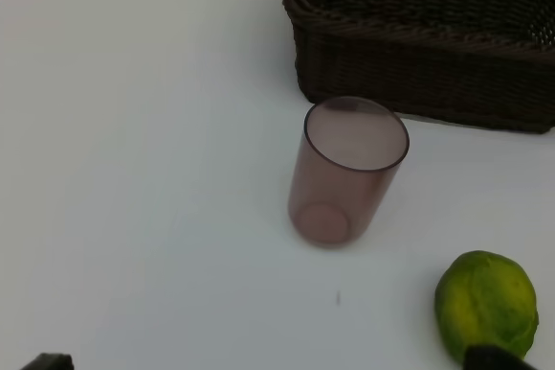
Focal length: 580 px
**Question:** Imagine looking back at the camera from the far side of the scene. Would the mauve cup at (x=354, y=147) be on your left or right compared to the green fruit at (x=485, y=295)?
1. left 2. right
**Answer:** 2

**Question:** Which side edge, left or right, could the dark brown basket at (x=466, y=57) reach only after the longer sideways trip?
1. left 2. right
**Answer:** 1

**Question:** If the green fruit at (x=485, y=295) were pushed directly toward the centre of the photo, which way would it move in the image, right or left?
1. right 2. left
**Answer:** 2

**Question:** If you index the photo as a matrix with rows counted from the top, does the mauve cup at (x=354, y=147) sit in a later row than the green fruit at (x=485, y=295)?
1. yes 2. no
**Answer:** 2

